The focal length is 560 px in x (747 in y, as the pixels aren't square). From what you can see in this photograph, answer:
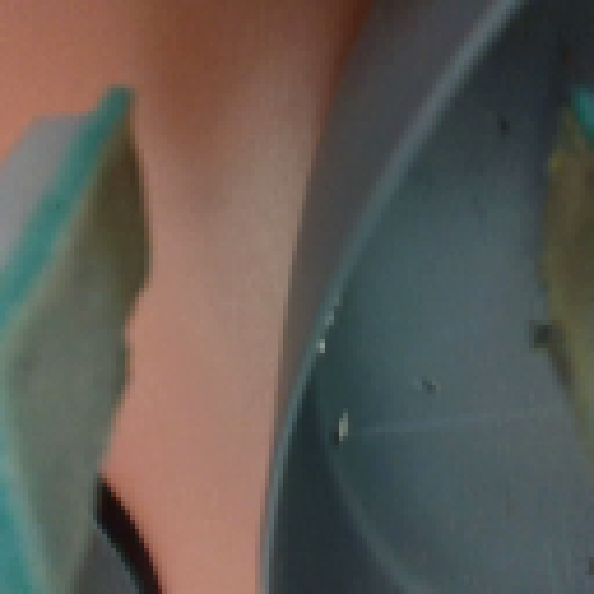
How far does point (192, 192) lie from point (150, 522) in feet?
0.22

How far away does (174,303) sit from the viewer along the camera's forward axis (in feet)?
0.42

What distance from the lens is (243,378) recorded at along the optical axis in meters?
0.14

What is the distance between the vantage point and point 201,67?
0.11 meters

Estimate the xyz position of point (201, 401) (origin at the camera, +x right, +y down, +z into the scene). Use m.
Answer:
(-0.023, 0.018, 0.137)

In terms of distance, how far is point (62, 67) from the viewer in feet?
0.36

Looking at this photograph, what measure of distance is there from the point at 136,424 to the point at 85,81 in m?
0.06

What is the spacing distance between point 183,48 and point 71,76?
0.02 meters

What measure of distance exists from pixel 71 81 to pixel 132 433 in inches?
2.46

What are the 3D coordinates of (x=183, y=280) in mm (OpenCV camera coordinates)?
(-25, -4, 127)

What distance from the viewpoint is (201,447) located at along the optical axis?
0.14m

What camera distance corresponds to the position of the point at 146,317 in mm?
128

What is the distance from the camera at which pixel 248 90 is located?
115 millimetres

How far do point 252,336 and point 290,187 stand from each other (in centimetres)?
2.8

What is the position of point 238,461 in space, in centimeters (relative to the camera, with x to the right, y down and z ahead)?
(-1.4, 3.0, 14.4)

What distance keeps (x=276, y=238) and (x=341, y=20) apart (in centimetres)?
3.6

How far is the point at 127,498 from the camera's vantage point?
0.14 metres

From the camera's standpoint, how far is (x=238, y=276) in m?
0.13
